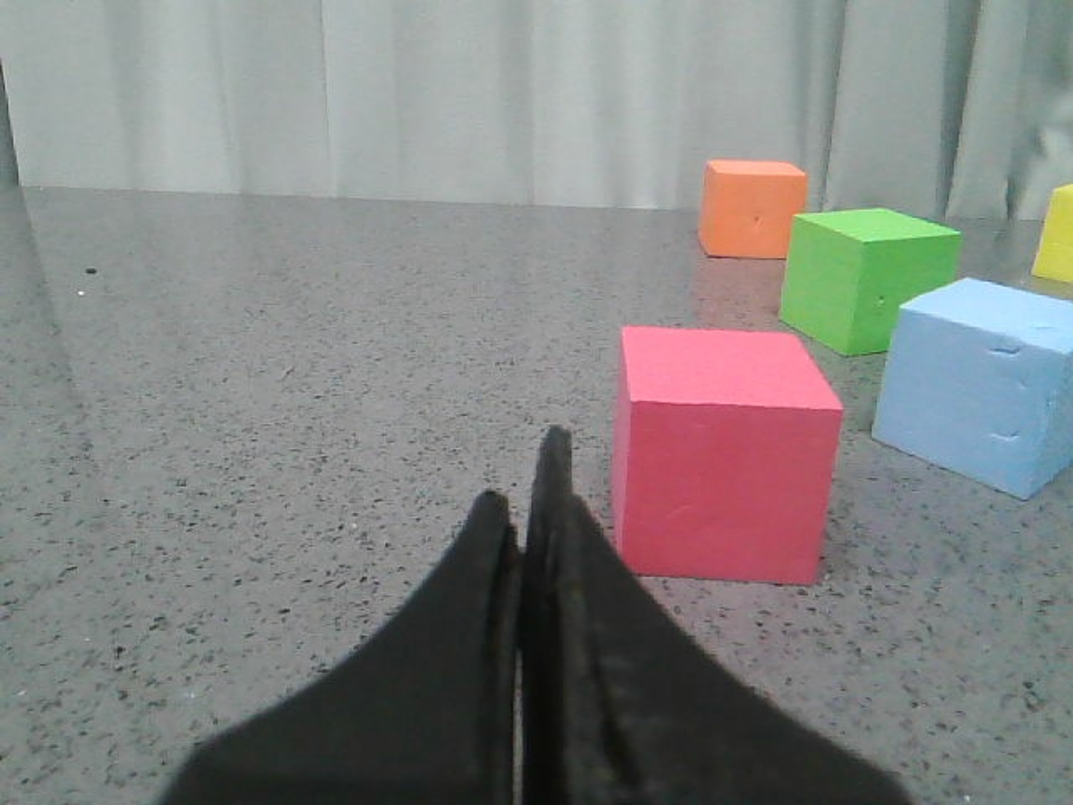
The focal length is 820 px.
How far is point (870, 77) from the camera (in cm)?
69.0
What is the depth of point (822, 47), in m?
0.695
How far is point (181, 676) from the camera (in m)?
0.213
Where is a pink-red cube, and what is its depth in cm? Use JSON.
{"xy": [728, 418], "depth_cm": 23.4}
